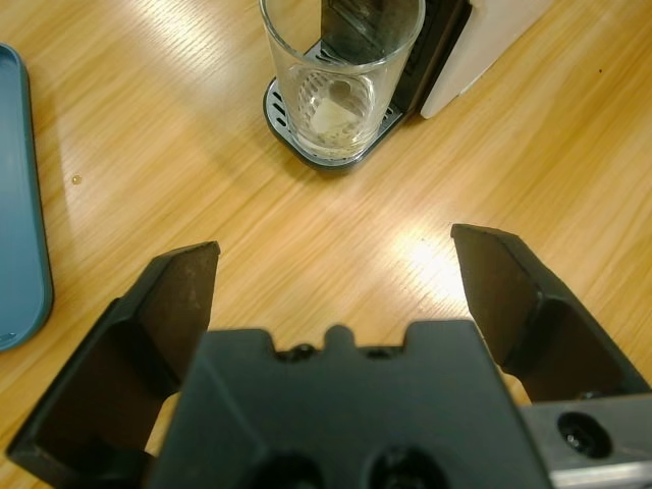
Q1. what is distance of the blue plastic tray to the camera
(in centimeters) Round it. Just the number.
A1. 20

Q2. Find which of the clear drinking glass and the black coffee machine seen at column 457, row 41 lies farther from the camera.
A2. clear drinking glass

